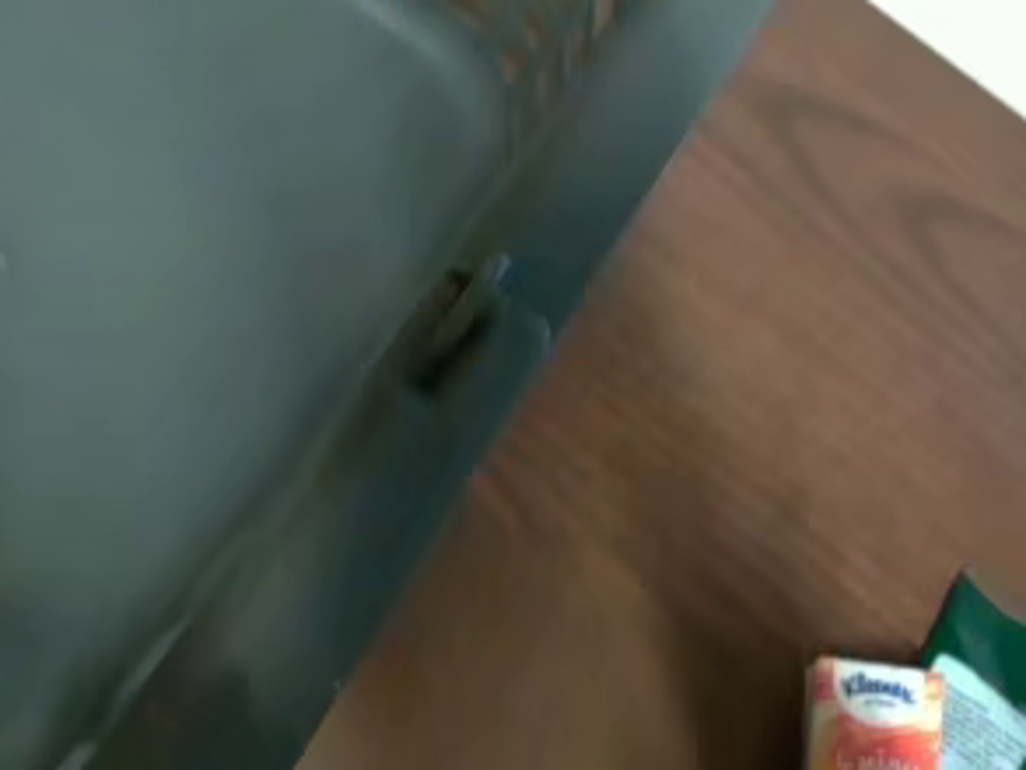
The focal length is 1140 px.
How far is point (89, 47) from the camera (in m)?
0.410
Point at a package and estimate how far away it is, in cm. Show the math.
Pixel: (877, 701)
Opposite edges: (810, 744), (940, 750)
Span in the image = √((940 − 810)² + (750 − 744)²) = 130 px
Physical span ≈ 5.0 cm
Distance from the camera = focal length × physical span ÷ span in the image = 1140 × 5.0 ÷ 130 = 43.8 cm
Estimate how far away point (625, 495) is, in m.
0.459
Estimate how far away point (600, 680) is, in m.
0.432
